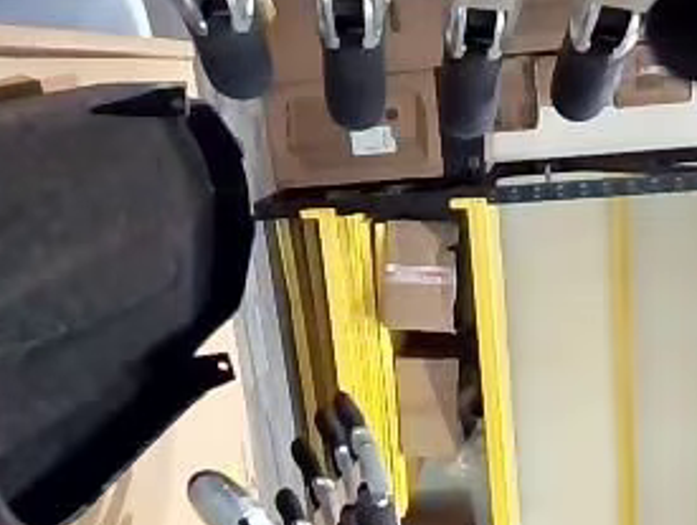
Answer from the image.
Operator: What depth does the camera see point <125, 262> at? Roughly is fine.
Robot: About 36 cm
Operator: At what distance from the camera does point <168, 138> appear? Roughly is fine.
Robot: About 40 cm
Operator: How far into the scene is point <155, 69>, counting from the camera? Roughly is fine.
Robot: About 43 cm
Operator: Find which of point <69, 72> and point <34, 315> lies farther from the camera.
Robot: Point <69, 72>
